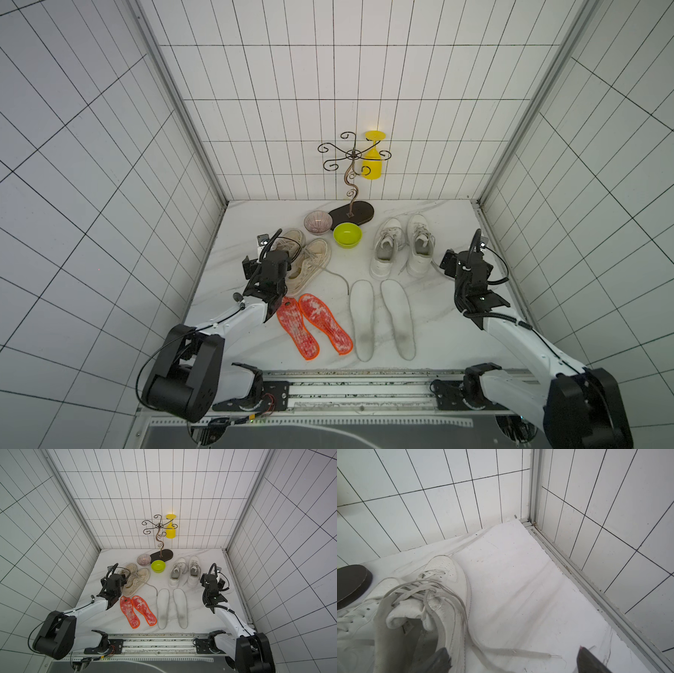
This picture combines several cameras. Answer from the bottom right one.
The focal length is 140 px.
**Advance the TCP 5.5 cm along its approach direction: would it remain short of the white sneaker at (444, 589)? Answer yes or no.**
Yes

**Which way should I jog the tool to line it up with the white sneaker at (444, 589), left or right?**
Left

